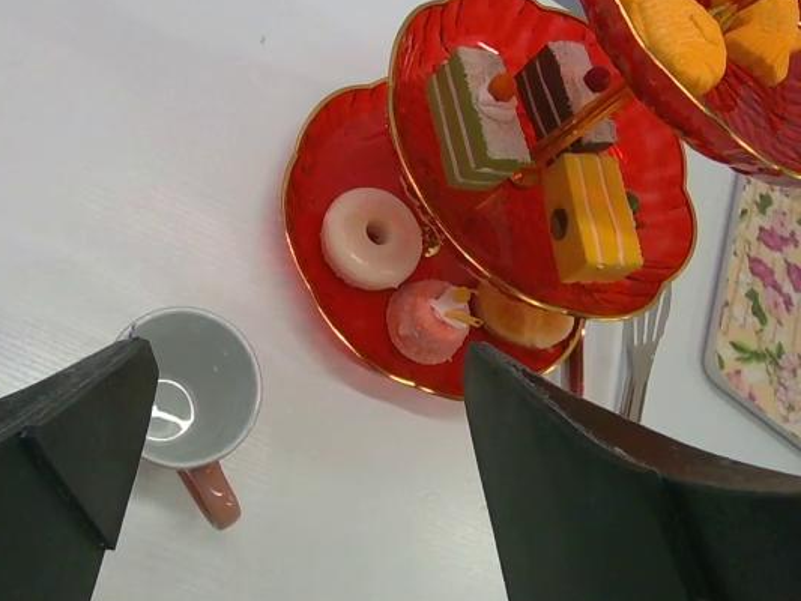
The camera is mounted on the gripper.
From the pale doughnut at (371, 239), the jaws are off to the left as seen in the photo.
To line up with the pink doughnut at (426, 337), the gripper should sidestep right.
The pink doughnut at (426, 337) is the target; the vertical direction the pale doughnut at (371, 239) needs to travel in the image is down.
